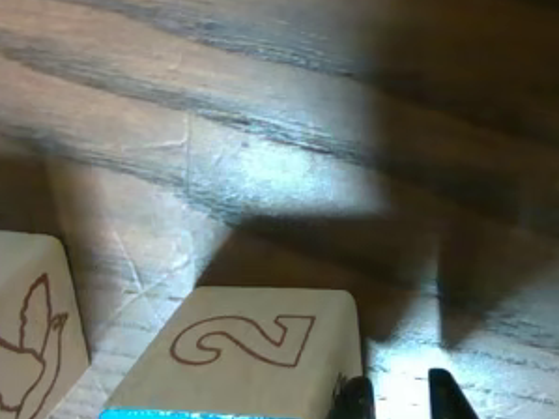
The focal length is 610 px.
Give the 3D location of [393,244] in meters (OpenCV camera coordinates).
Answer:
(0.018, 0.005, 0.095)

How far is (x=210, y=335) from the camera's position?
9.4cm

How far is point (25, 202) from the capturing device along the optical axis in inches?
4.37

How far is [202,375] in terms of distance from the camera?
8.6cm

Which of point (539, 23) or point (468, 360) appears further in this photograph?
point (468, 360)

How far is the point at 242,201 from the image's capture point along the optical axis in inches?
3.91

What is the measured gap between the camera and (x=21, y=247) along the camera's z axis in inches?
4.28

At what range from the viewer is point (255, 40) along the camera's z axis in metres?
0.09

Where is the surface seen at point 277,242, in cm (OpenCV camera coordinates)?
(0.0, 0.5, 10.1)

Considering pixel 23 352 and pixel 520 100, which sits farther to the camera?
pixel 23 352

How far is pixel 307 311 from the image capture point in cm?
9.7

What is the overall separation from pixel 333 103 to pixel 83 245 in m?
0.05

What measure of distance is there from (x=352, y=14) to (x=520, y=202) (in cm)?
3.7

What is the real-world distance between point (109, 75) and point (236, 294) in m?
0.04

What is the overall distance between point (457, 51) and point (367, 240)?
0.03 metres

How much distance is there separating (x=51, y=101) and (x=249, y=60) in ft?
0.11

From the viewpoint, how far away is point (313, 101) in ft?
0.29

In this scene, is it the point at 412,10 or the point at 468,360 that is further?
the point at 468,360

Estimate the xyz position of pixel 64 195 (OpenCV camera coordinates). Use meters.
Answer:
(-0.035, -0.002, 0.108)

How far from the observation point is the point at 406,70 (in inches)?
3.28
